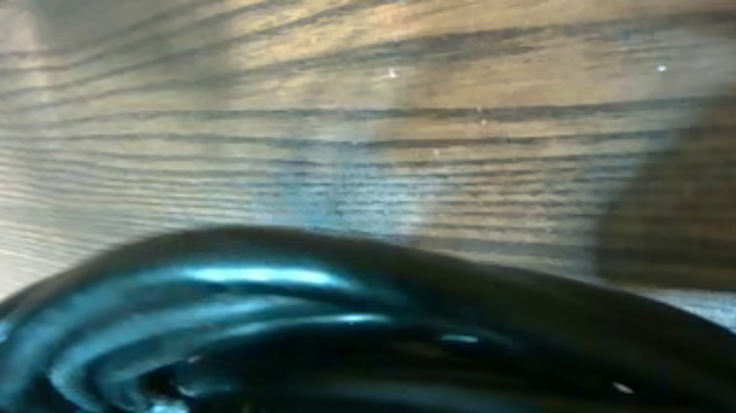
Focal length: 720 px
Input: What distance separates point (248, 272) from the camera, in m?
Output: 0.083 meters
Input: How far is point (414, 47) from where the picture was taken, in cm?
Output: 10.0 centimeters
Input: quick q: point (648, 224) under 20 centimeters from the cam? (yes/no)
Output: yes
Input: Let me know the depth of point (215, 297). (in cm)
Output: 8.5 centimeters
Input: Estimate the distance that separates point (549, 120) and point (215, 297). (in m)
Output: 0.047 meters
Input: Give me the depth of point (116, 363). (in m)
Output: 0.097 meters
